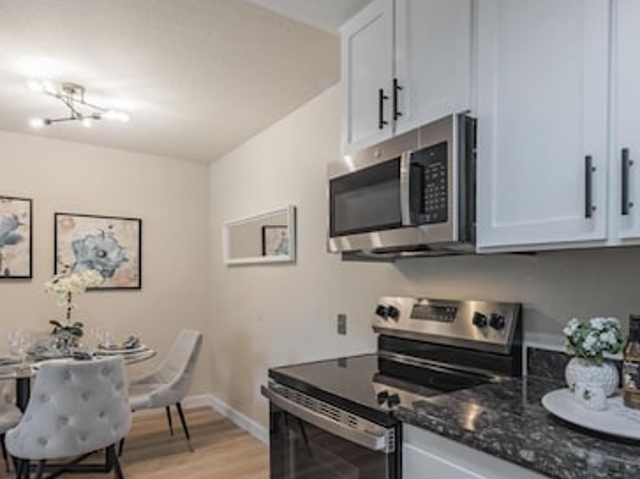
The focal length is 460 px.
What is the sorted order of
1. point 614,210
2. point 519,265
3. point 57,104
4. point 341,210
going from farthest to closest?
point 57,104 → point 341,210 → point 519,265 → point 614,210

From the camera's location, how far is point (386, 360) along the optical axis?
6.56 ft

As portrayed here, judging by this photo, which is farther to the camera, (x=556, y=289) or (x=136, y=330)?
(x=136, y=330)

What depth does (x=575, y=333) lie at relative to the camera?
1.11 m

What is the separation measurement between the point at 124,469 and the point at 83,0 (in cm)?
274

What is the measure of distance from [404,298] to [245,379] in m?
2.24

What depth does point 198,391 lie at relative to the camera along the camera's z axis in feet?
15.0

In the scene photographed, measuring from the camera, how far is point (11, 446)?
96.6 inches

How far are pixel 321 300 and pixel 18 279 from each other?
105 inches

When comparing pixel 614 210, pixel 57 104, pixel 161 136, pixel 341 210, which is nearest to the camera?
pixel 614 210

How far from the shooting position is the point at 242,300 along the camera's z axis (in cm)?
403

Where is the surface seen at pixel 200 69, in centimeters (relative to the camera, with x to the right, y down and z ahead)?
(-64, -93, 279)

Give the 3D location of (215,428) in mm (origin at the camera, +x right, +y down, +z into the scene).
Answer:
(-855, 1619, 3922)

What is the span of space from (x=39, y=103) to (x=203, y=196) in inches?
66.7

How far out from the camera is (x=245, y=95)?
3123 mm

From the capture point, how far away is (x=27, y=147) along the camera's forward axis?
4133mm

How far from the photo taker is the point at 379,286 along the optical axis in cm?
234

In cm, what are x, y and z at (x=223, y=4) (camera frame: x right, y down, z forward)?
(-39, -99, 216)

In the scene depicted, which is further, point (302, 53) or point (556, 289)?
point (302, 53)

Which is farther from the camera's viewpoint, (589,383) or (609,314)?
(609,314)

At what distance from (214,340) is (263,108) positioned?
2.38 meters

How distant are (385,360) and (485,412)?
0.91m

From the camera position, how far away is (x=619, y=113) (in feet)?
3.41
